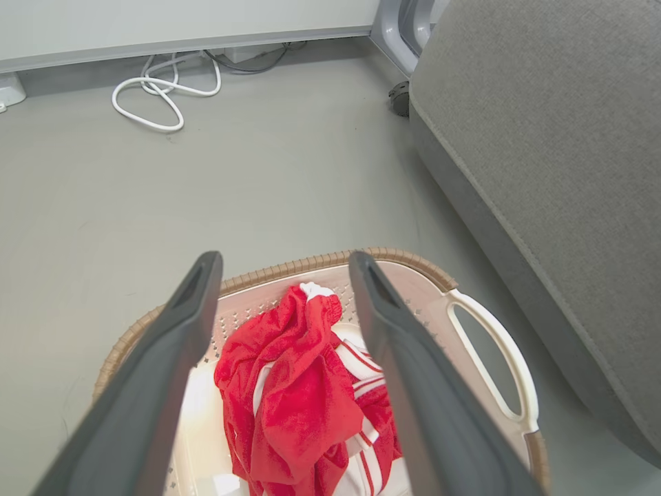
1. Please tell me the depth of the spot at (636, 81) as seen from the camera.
Looks like 0.258 m.
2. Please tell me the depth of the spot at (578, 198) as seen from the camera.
Looks like 0.311 m.
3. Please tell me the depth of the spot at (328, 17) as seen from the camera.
Looks like 0.605 m.
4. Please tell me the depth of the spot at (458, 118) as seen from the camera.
Looks like 0.412 m.
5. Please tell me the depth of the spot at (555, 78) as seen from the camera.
Looks like 0.306 m.
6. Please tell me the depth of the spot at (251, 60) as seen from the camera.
Looks like 0.653 m.
